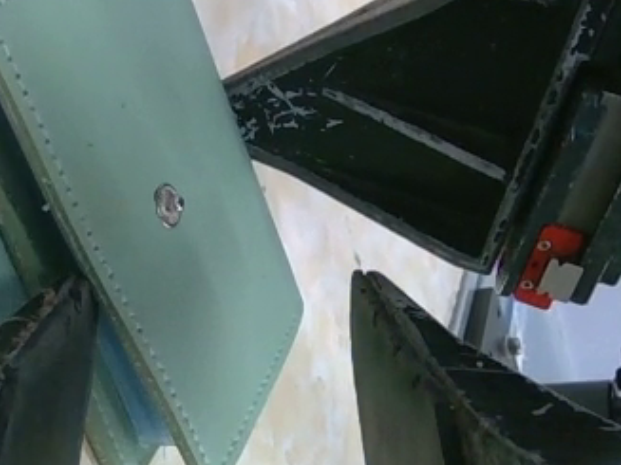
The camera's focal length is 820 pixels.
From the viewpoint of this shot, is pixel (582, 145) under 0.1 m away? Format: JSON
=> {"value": false}
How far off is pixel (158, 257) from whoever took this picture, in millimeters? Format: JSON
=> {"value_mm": 158}
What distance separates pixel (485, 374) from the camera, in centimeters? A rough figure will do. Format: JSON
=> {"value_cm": 10}
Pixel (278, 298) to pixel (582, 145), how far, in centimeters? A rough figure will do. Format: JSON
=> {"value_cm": 8}
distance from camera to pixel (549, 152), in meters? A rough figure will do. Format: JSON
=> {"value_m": 0.17}
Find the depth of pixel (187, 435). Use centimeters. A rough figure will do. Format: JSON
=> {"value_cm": 16}
